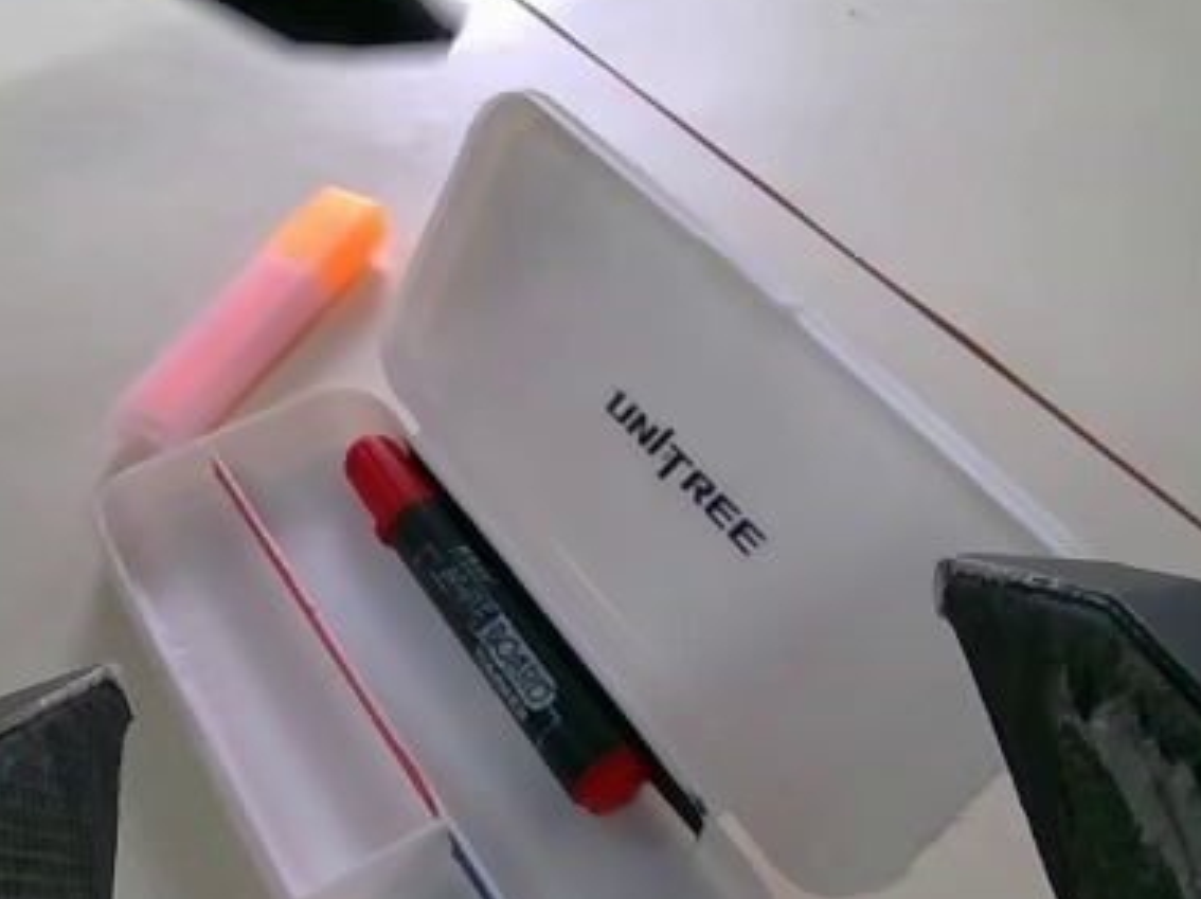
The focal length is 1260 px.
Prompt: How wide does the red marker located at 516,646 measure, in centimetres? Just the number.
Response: 2

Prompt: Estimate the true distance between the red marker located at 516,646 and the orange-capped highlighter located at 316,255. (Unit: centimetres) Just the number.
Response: 16

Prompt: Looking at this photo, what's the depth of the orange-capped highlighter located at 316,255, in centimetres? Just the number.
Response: 38

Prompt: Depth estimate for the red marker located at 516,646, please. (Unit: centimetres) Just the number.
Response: 29

